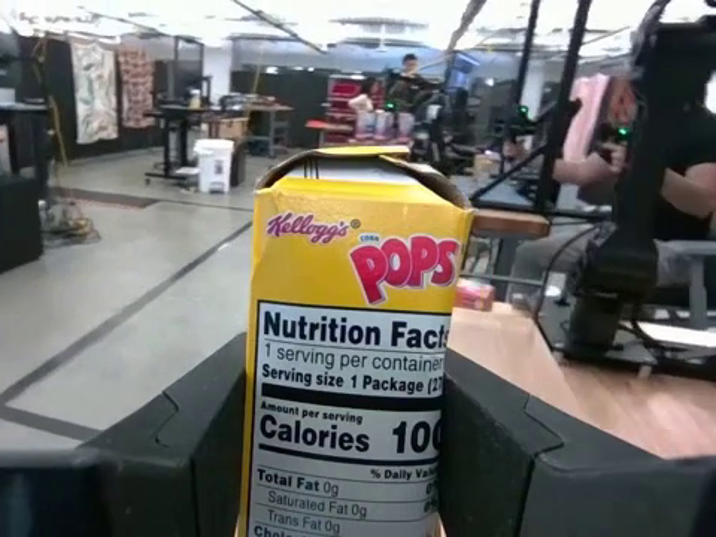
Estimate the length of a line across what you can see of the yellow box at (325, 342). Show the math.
Actual size ≈ 3.2 cm
Opposite edges: (247, 338), (444, 348)
Apparent size = √((444 - 247)² + (348 - 338)²) = 197 px
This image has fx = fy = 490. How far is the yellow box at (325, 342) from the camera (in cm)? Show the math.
Depth = focal length × actual size / apparent size = 490 × 3.2 / 197 = 8.0 cm
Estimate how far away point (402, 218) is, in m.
0.076
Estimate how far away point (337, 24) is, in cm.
529.4
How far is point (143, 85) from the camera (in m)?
5.792
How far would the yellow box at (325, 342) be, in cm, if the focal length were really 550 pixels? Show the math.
Depth = focal length × actual size / apparent size = 550 × 3.2 / 197 = 8.9 cm
